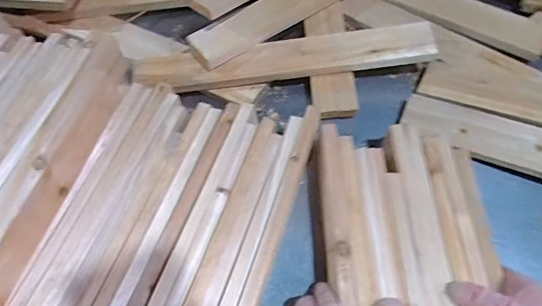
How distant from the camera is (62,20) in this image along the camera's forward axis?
767mm

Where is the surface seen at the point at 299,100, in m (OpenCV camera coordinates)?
(0.048, -0.088, 0.695)

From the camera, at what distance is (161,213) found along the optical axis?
52.5 centimetres

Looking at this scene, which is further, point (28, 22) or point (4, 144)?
point (28, 22)

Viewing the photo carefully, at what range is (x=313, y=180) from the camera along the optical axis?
0.602 m

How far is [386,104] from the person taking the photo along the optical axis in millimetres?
683

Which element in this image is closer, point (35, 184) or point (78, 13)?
point (35, 184)

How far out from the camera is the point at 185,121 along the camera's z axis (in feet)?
1.983

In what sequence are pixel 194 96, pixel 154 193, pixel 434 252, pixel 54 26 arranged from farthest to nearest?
pixel 54 26 → pixel 194 96 → pixel 154 193 → pixel 434 252

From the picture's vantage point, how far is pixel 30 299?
1.575 feet

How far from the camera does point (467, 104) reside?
63.6 cm

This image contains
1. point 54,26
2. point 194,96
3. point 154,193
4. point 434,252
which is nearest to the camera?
point 434,252

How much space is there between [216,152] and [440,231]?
0.307 meters

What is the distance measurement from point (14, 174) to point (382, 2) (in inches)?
26.44

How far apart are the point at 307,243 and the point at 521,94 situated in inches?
15.77

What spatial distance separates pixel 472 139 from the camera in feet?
2.020

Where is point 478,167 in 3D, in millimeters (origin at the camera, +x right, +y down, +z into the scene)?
(306, 22, 602)

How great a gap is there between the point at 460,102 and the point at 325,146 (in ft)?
0.798

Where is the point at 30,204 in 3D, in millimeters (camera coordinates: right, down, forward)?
(-283, 61, 483)

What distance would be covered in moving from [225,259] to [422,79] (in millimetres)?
439

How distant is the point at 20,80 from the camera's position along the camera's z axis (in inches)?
22.16

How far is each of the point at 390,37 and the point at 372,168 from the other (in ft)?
0.844

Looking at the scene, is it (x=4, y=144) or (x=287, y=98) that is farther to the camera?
(x=287, y=98)
